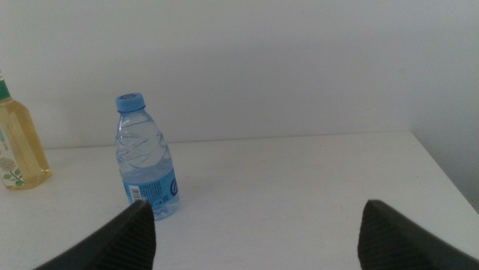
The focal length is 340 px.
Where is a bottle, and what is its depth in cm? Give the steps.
Pixel: (144, 157)
Endpoints: (128, 94), (159, 219)
Span in pixels = √((159 − 128)² + (219 − 94)²) = 129 px
Actual span ≈ 16.3 cm
Distance from the camera = focal length × actual span ÷ span in pixels = 340 × 16.3 ÷ 129 = 43.0 cm
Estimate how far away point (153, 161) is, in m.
0.41
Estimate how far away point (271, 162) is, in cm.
55.6
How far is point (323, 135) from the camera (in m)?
0.64
